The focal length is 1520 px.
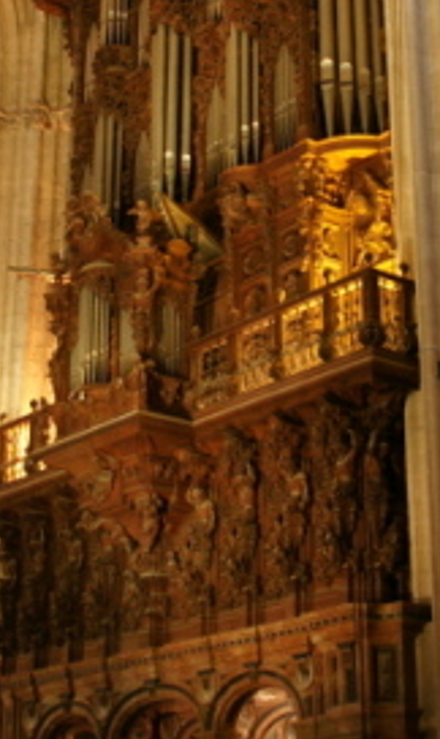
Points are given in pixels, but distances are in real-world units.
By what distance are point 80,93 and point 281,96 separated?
10.6 feet

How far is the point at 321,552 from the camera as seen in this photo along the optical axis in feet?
39.9

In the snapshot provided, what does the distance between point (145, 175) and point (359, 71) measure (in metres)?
2.53

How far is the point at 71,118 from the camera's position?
17145 mm

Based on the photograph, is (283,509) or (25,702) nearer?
(283,509)

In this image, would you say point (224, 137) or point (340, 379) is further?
point (224, 137)

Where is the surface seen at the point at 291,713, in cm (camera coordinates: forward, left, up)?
(1344, -61, -290)

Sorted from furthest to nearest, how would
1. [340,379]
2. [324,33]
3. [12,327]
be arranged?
1. [12,327]
2. [324,33]
3. [340,379]

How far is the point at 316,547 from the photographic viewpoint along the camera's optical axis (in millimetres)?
12255

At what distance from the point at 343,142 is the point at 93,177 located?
3.29 metres

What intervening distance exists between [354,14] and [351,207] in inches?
81.0

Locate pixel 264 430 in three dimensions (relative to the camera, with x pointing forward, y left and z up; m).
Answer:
(12.88, -0.37, -0.50)

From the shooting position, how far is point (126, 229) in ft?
49.4

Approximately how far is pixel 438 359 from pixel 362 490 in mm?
1214

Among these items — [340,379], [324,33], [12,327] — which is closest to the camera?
[340,379]

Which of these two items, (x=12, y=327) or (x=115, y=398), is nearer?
(x=115, y=398)

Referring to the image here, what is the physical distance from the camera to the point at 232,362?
1321 cm

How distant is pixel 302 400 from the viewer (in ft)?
40.5

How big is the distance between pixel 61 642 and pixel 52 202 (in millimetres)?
5691

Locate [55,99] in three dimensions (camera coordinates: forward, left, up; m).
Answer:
(18.44, 2.02, 3.30)

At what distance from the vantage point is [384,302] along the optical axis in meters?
12.1

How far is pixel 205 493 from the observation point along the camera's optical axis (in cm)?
1350

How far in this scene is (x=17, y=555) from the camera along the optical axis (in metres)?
15.6
